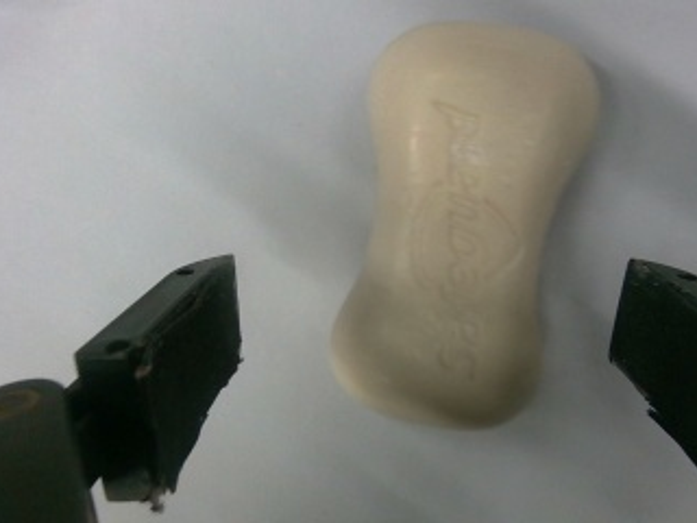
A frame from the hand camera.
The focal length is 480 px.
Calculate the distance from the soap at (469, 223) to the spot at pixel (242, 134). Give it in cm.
Approx. 7.3 cm.
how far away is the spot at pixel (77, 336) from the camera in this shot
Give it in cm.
Approx. 15.7 cm.
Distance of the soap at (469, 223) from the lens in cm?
Approx. 10.1 cm.
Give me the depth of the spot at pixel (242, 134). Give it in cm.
Approx. 13.7 cm.
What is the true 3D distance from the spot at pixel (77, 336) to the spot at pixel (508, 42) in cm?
Approx. 15.1 cm.
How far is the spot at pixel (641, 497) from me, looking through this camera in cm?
Approx. 13.2 cm.
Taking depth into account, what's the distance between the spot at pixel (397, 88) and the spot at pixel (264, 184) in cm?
Approx. 5.2 cm.
